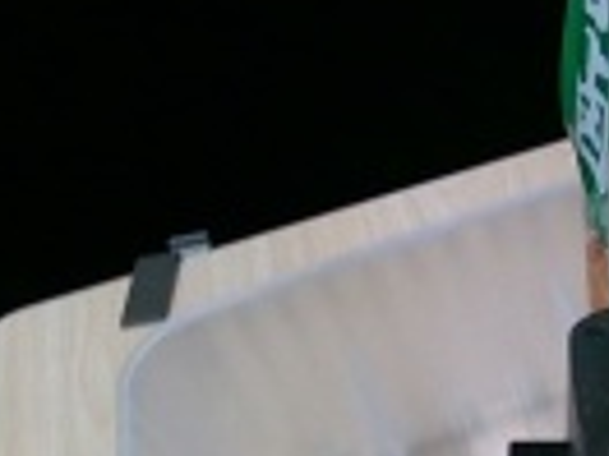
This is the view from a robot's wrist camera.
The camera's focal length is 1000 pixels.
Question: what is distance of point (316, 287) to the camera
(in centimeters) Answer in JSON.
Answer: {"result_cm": 33.5}

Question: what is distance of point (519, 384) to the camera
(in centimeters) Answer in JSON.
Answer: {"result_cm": 37.1}

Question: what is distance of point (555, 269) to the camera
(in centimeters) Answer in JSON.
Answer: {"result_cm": 34.4}

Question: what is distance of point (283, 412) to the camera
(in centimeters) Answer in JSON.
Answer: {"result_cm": 36.1}

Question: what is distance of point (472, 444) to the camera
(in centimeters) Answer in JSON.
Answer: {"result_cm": 37.0}

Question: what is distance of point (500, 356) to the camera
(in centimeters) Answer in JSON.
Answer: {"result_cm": 36.2}

